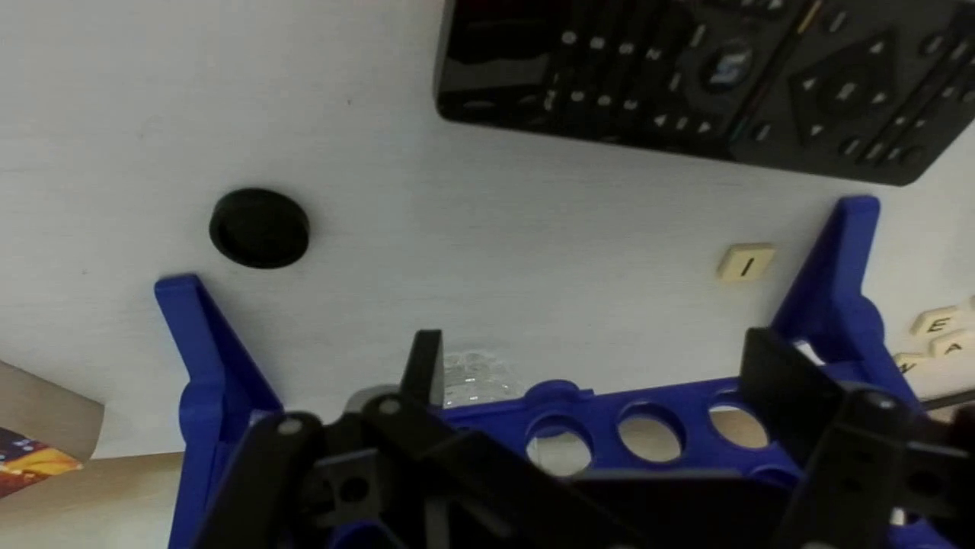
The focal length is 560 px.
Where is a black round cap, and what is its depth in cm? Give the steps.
Pixel: (259, 229)
Edges: (209, 228), (309, 228)
Size in pixels = 309 − 209 = 100 px
Actual size ≈ 3.2 cm
Depth = focal length × actual size / size in pixels = 560 × 3.2 / 100 = 17.9 cm
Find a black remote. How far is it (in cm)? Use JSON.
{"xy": [685, 85], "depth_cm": 15.0}
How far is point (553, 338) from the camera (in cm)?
27.3
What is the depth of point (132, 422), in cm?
27.7
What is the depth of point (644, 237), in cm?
22.8
